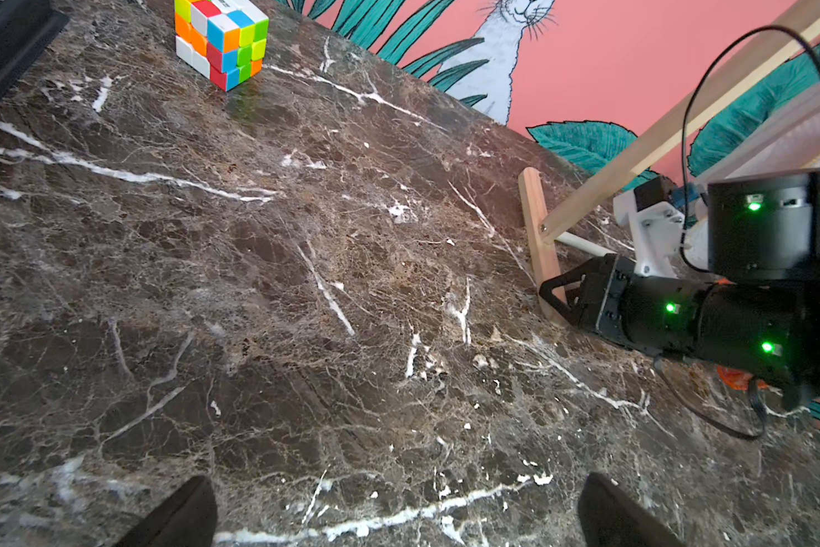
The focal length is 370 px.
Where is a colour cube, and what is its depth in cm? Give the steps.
Position in the image: (222, 26)
Endpoints: (176, 35), (266, 33)
Size in pixels = sqrt((266 - 176)^2 + (35 - 33)^2) = 90 px
Real size ≈ 7.9 cm
Distance from the camera = focal length * real size / size in pixels = 370 * 7.9 / 90 = 32.5 cm
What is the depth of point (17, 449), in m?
0.19
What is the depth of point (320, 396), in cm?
26.6
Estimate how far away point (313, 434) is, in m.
0.25
